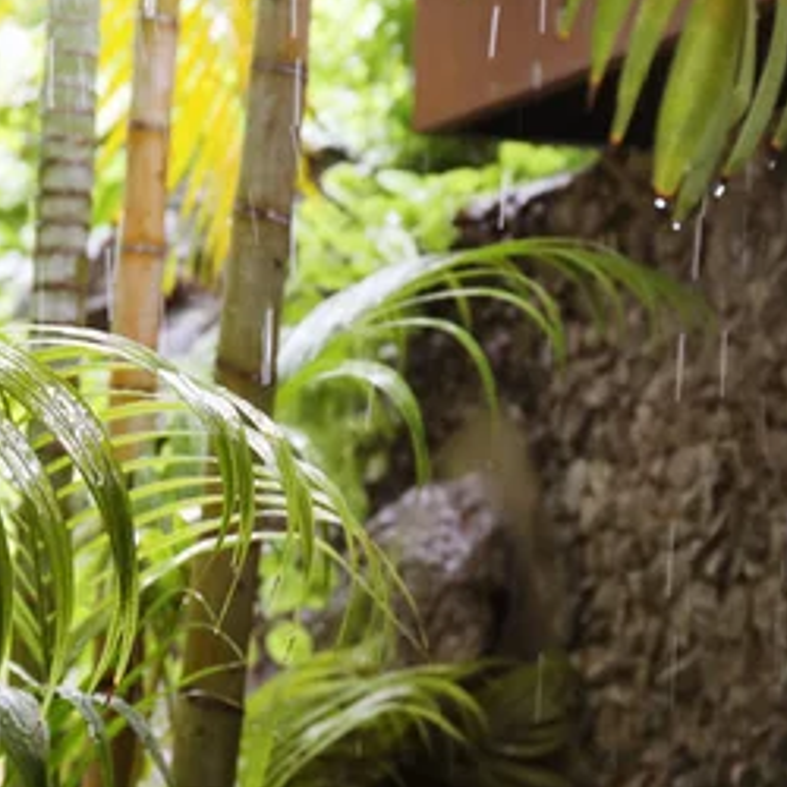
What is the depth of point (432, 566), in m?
3.734
